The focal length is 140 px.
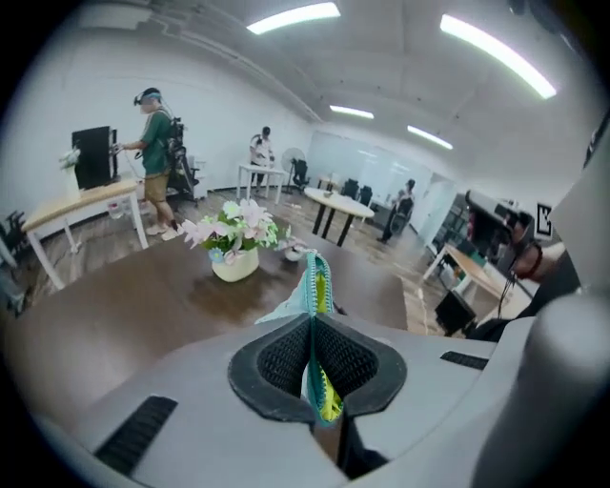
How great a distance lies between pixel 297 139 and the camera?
4.400 metres

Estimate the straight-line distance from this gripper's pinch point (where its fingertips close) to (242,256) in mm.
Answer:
280

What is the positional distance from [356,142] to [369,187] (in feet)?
5.300

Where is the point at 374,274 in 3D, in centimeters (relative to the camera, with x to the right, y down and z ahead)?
(26.3, 13.2, 55.7)

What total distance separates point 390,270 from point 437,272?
1.644 metres

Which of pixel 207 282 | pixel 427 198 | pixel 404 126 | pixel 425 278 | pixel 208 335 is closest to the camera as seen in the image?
pixel 208 335

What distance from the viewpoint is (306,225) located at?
277.5 centimetres

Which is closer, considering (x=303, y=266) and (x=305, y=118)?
(x=303, y=266)

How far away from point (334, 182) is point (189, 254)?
4.318 meters

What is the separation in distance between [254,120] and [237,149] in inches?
32.85

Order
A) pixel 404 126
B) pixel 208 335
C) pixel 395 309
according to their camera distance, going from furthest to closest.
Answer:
pixel 404 126
pixel 395 309
pixel 208 335

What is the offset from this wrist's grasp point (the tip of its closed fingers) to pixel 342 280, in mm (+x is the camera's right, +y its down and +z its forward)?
(104, 75, 367)

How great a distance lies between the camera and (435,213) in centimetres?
425.3

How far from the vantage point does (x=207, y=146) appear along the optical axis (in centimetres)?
221.9

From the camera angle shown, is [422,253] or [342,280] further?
[422,253]

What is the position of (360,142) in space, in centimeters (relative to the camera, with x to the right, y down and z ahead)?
(171.7, -340.3, 415.7)

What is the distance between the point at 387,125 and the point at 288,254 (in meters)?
5.629

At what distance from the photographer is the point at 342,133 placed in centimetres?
424.9

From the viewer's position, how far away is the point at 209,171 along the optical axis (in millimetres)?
2548

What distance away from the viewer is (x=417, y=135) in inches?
131.68

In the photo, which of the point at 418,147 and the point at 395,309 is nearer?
the point at 395,309

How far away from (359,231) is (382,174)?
2513mm

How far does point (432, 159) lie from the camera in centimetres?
343.4

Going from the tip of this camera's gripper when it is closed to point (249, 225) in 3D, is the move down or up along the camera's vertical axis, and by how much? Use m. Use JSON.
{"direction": "up", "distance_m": 0.090}

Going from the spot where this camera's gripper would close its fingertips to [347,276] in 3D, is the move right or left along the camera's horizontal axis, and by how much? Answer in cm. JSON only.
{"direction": "right", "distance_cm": 12.6}

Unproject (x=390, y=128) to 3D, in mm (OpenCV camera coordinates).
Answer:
(2623, -3755, 3609)

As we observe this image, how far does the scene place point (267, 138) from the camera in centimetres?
274.5
